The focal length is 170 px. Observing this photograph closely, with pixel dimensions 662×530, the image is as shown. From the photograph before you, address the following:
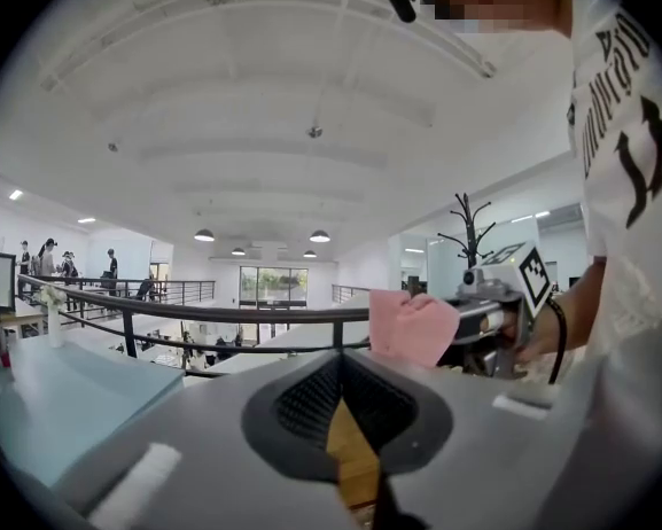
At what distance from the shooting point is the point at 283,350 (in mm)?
945

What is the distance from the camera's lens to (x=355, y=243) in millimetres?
5316

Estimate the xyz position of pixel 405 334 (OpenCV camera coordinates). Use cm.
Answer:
(6.5, 6.1, 13.7)

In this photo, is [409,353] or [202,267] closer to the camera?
[409,353]

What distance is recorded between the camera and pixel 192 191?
12.874ft

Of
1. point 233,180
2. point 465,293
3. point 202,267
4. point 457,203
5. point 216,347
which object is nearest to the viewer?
point 465,293

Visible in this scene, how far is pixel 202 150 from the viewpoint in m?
2.71

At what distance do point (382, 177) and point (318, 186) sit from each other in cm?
165.9

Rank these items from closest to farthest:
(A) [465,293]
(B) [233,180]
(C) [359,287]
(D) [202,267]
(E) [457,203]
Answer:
(A) [465,293], (E) [457,203], (B) [233,180], (C) [359,287], (D) [202,267]

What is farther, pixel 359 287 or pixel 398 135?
pixel 359 287

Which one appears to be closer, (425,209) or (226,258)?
(425,209)

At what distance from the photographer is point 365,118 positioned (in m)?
2.25

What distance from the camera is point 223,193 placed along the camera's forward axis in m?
4.24

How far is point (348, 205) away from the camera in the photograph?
17.004 ft

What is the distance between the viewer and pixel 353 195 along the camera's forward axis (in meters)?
4.71

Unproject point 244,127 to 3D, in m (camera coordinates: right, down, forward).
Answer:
(-1.498, -2.373, 2.372)

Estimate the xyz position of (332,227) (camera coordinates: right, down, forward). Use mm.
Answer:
(41, -1433, 6521)

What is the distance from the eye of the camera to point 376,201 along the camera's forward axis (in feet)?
13.07

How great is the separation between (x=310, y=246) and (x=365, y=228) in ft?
11.02

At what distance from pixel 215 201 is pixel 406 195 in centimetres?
523.0

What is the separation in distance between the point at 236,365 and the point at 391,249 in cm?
377.7

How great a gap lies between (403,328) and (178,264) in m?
7.20

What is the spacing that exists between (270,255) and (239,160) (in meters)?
4.42
